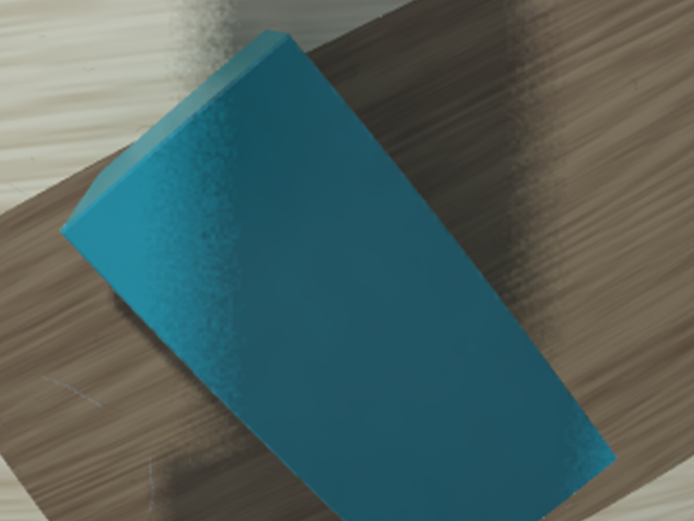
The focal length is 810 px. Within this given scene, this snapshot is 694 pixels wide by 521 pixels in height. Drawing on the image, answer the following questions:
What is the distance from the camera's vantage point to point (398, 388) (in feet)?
0.613

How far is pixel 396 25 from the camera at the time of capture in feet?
0.754

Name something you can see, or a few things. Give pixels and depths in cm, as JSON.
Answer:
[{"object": "box", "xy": [337, 317], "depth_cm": 17.9}]

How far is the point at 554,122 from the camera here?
24.7cm

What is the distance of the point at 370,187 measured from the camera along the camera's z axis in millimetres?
172

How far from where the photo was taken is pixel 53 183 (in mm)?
227

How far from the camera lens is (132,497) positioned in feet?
0.856

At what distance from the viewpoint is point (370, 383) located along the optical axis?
185 mm
